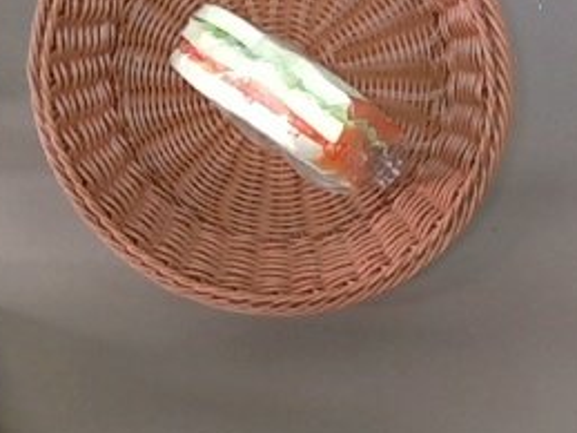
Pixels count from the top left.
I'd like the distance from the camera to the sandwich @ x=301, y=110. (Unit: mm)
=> That's 469 mm.
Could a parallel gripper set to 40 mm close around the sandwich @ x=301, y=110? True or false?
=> False.
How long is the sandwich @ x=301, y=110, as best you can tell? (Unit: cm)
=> I'd guess 16.3 cm.
